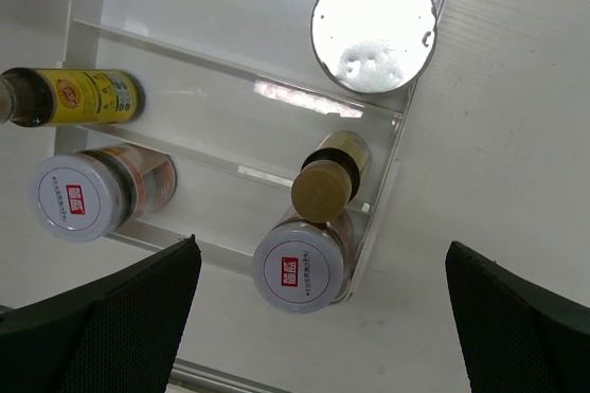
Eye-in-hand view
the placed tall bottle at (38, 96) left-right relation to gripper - left
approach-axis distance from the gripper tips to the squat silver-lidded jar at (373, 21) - 4 inches
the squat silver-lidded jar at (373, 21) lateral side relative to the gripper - right
